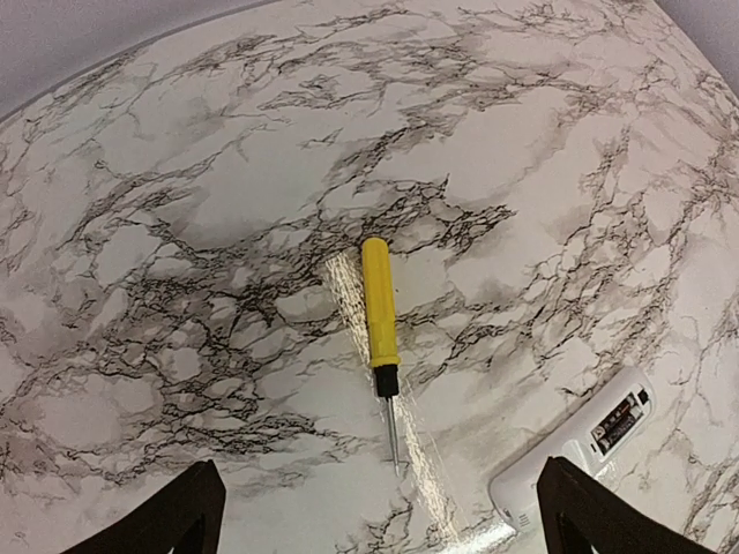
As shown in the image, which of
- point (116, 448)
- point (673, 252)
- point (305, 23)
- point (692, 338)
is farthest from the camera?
point (305, 23)

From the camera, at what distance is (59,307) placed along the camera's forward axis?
0.23m

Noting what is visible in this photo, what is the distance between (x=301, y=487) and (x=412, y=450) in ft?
0.24

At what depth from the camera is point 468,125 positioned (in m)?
0.30

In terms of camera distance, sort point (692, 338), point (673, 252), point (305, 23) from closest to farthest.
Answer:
1. point (692, 338)
2. point (673, 252)
3. point (305, 23)

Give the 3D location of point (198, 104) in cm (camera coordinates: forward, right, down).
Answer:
(28.8, -15.4, -15.5)

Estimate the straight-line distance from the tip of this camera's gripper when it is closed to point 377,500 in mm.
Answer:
144

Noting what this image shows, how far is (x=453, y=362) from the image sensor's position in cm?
24.2

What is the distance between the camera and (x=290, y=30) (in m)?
0.32

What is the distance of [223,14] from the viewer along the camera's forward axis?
0.33m

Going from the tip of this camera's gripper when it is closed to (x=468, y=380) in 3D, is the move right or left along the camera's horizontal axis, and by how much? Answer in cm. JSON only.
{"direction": "right", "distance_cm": 5.7}

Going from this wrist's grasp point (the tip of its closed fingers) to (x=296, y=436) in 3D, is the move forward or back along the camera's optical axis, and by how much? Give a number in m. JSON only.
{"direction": "forward", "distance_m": 0.128}

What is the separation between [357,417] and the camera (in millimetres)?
228

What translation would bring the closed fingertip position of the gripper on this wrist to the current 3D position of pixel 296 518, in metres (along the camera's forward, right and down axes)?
(0.113, -0.050, 0.090)

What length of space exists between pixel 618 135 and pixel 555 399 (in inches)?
10.55

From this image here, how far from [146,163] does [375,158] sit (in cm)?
18.6

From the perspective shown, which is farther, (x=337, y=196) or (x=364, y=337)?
(x=337, y=196)

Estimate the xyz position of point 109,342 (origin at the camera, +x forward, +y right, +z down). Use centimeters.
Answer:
(22.6, -18.6, 4.0)

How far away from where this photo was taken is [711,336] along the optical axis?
265 mm

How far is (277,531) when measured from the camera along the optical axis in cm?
20.2

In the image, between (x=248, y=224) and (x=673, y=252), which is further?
(x=673, y=252)

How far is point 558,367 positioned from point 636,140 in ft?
0.85

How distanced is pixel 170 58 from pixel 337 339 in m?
0.32

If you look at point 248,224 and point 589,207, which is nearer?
point 248,224

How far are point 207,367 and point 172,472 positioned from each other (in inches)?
2.94

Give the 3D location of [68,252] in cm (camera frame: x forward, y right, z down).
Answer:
(24.1, -24.3, -2.6)

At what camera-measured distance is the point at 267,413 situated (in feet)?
0.73
